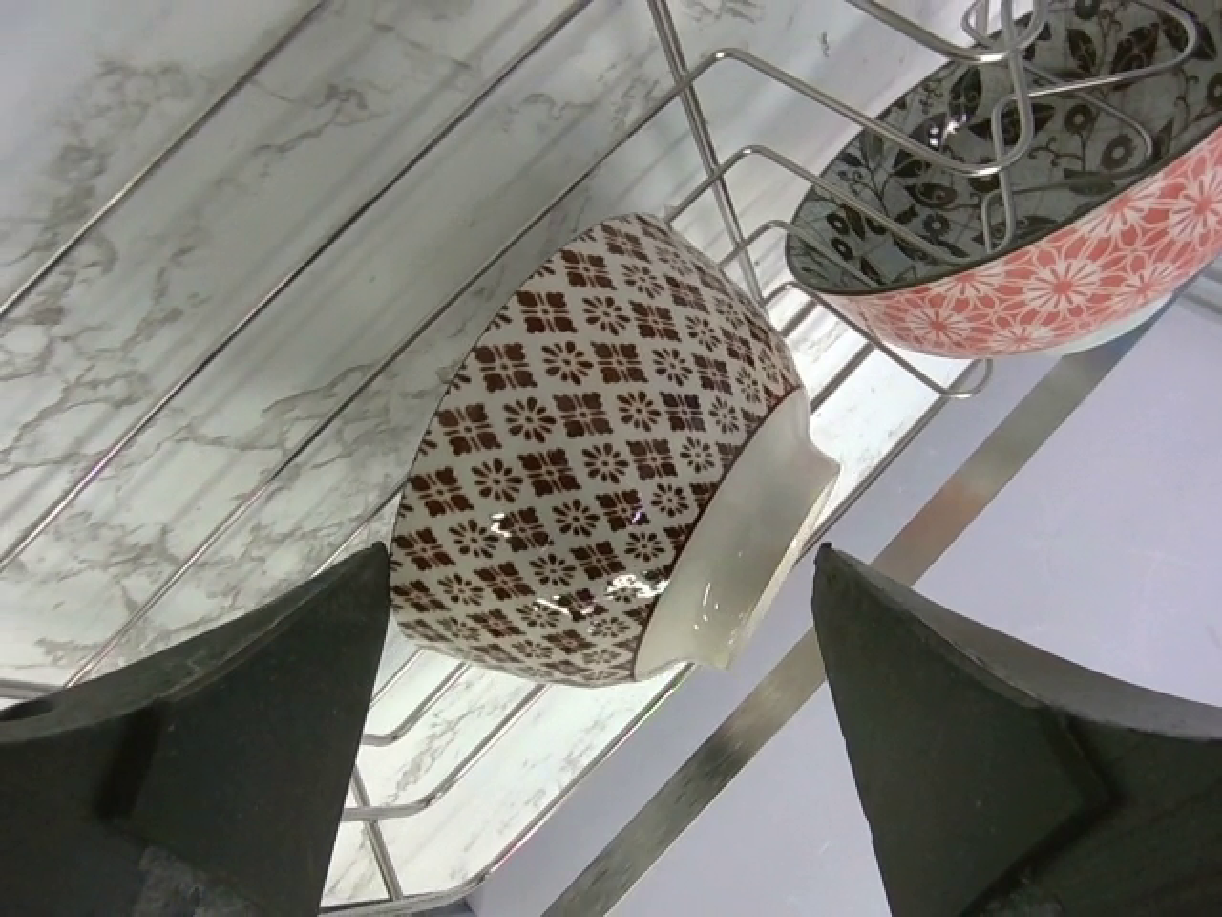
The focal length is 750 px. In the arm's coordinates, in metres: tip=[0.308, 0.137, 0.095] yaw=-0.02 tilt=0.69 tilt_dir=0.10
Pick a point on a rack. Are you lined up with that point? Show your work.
Rack: pixel (291, 33)
Going straight down, the gripper lands at: (394, 362)
Error right in the image ≈ -0.006 m
Error up in the image ≈ 0.080 m
Image right, in the arm's axes = (cos(yaw), sin(yaw)) = (cos(-0.02), sin(-0.02)) = (1.000, -0.020)
Image up, in the arm's axes = (-sin(yaw), cos(yaw)) = (0.020, 1.000)
Move = error right × image right + error up × image up = -0.006 × (1.000, -0.020) + 0.080 × (0.020, 1.000) = (-0.004, 0.080) m
Target = tip + move = (0.308, 0.137) + (-0.004, 0.080) = (0.304, 0.217) m
Distance to move = √((-0.004)² + 0.080²) = 0.080 m
Lined up (within 0.02 m)? 0.080 ≥ 0.02, so no
